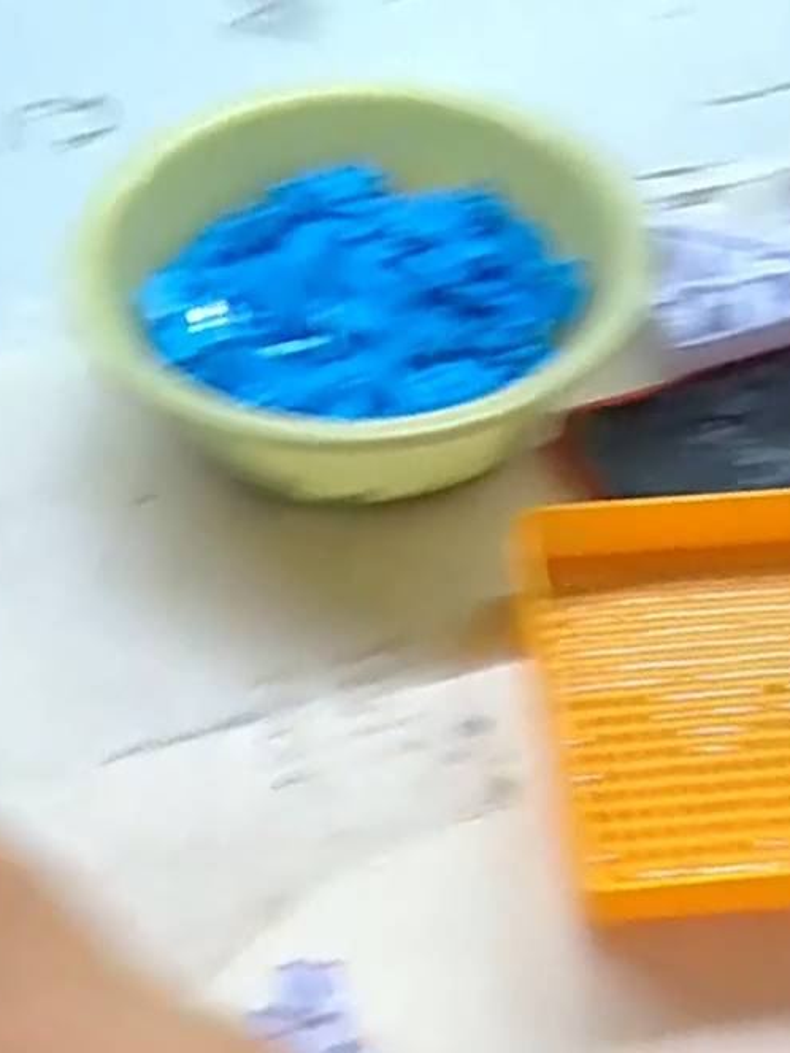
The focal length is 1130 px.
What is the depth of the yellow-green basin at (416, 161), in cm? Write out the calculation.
Endpoints: (67, 288), (653, 284)
Physical size ≈ 26.4 cm
Size in pixels = √((653 − 67)² + (288 − 284)²) = 586 px
Depth = focal length × physical size / size in pixels = 1130 × 26.4 / 586 = 50.9 cm
